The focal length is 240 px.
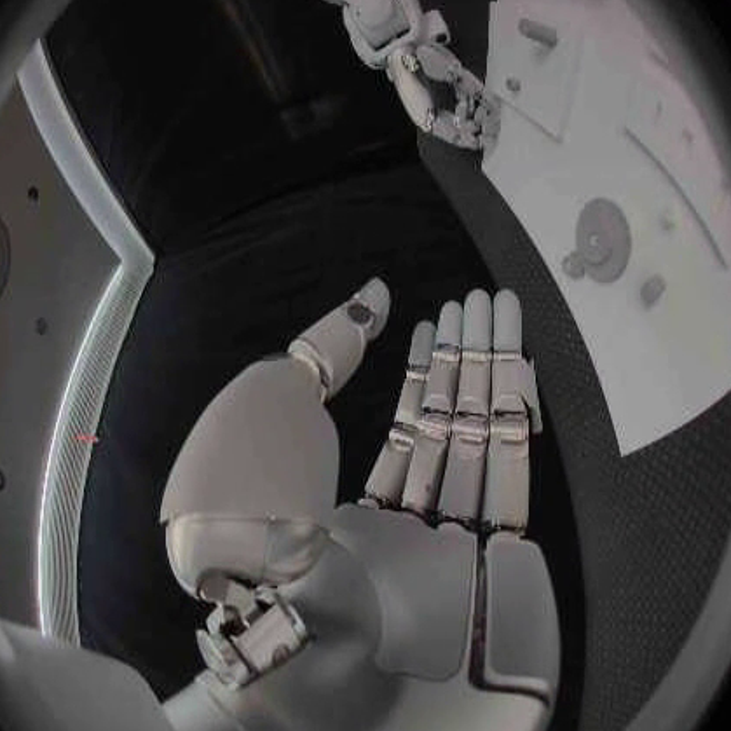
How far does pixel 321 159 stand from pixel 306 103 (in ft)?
0.814

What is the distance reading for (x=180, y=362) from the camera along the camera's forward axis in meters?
0.757

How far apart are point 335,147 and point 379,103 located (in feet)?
0.890

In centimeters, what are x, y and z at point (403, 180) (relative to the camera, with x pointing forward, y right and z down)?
(104.9, 19.6, -72.9)

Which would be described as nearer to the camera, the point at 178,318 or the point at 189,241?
the point at 178,318

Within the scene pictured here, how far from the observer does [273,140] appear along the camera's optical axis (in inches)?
35.13

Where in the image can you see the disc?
[597, 232]

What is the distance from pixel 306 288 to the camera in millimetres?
818

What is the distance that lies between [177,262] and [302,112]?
97.5cm

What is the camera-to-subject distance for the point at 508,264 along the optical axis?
1.026ft

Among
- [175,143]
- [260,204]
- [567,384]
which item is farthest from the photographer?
[260,204]

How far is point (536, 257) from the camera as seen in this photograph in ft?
0.802

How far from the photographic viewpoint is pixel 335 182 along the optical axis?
114.2cm

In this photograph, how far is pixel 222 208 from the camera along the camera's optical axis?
1132mm

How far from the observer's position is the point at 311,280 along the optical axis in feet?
2.738

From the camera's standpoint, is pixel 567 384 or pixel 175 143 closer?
pixel 567 384

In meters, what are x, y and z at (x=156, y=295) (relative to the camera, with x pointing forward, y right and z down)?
(0.999, -1.155, -0.319)

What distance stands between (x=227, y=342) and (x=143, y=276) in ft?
3.327
